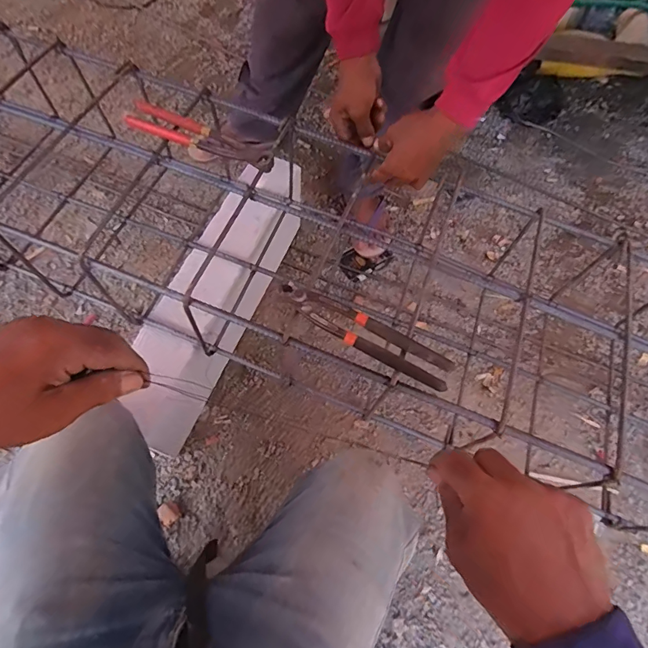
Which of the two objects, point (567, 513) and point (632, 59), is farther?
point (632, 59)

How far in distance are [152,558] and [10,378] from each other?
337 millimetres

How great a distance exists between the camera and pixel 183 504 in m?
0.78

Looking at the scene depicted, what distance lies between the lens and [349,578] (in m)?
0.49

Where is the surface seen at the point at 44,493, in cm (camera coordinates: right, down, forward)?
(-30.7, 18.7, 47.7)

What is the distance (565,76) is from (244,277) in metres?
1.13

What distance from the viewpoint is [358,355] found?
913 millimetres

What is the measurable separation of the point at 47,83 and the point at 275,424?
3.778 ft

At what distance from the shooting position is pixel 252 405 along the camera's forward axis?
858 millimetres

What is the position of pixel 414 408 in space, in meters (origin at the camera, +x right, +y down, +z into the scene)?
(0.183, 0.172, 0.879)

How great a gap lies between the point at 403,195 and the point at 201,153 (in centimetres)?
51.7

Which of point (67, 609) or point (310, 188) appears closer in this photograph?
point (67, 609)

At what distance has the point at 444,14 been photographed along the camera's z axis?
2.125ft

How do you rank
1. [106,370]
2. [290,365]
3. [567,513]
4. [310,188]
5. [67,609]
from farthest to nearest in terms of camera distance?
[310,188] → [290,365] → [67,609] → [106,370] → [567,513]

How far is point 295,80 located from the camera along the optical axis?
0.94 m

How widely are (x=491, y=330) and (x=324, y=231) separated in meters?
0.44

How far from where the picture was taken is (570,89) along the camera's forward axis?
48.31 inches

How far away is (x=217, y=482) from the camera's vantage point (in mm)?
804

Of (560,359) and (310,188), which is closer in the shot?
(560,359)

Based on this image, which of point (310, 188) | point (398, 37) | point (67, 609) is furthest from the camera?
point (310, 188)

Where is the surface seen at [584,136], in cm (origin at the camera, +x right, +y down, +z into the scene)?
(70.0, -50.4, 116.3)

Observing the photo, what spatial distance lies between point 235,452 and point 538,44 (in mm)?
765

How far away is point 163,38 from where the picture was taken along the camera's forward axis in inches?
50.82
